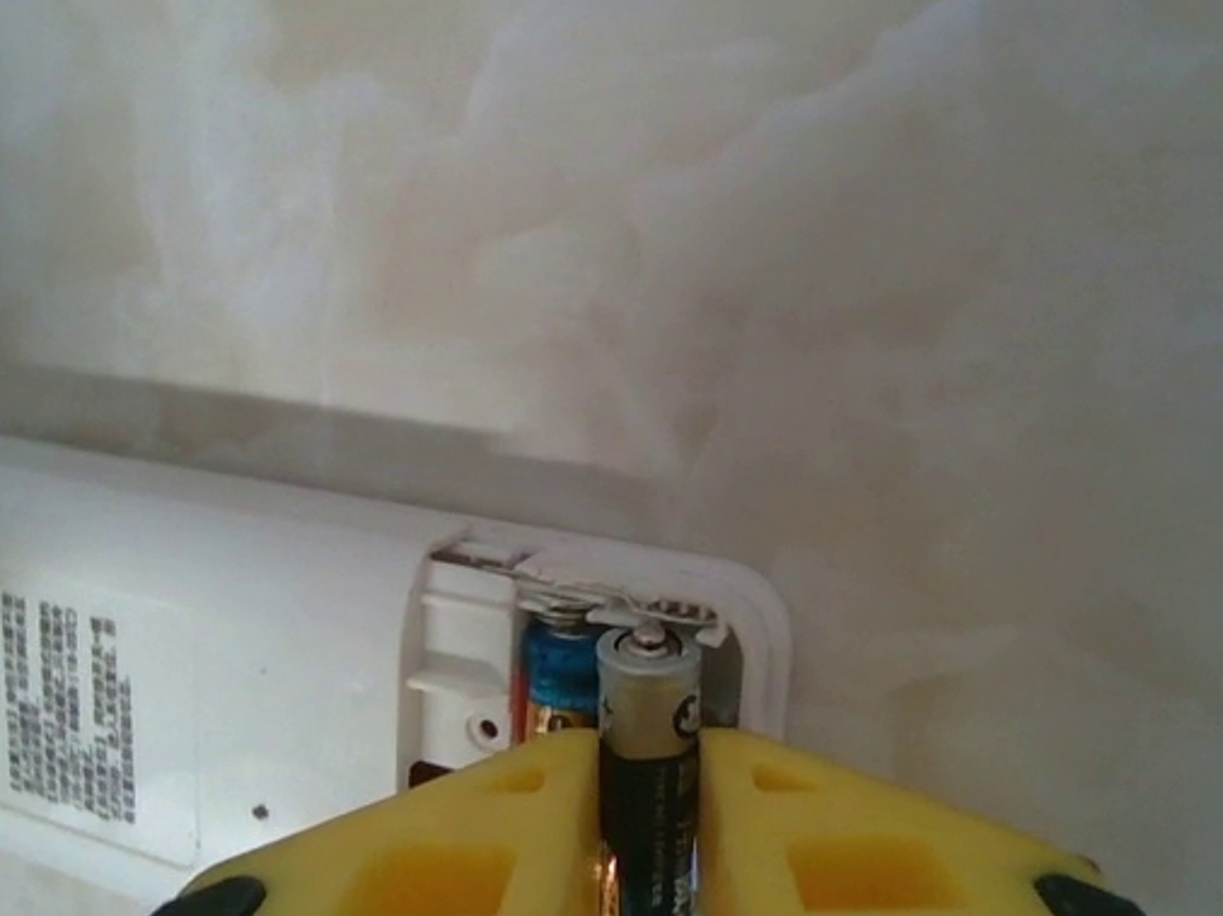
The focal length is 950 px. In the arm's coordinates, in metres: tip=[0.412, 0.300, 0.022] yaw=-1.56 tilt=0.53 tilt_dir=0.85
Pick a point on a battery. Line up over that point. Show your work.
Battery: pixel (651, 668)
Spot straight below the gripper: (654, 778)
Gap right in the picture ~ 0.001 m
Gap up in the picture ~ 0.013 m
Picture right, in the arm's axes = (cos(yaw), sin(yaw)) = (cos(-1.56), sin(-1.56)) = (0.011, -1.000)
Picture up, in the arm's axes = (-sin(yaw), cos(yaw)) = (1.000, 0.011)
Move = gap right * picture right + gap up * picture up = 0.001 * (0.011, -1.000) + 0.013 * (1.000, 0.011) = (0.013, -0.001) m
Goal = tip + move = (0.412, 0.300) + (0.013, -0.001) = (0.425, 0.299) m
Distance to move = sqrt(0.013**2 + (-0.001)**2) = 0.013 m
Already lined up (within 0.02 m)? 0.013 < 0.02, so yes
